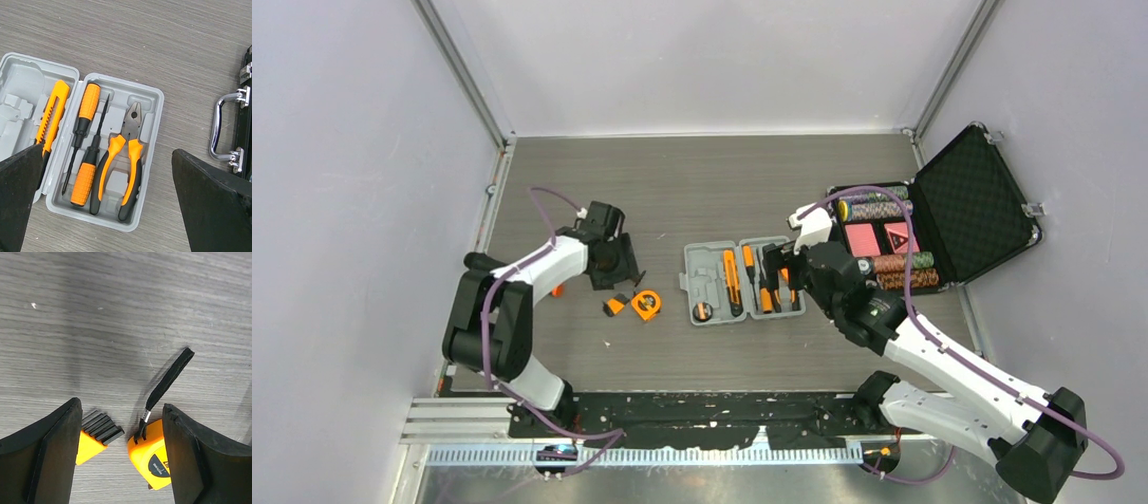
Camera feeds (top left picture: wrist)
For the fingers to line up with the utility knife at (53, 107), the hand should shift 78 mm to the left.
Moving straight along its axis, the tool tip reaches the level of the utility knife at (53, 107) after 143 mm.
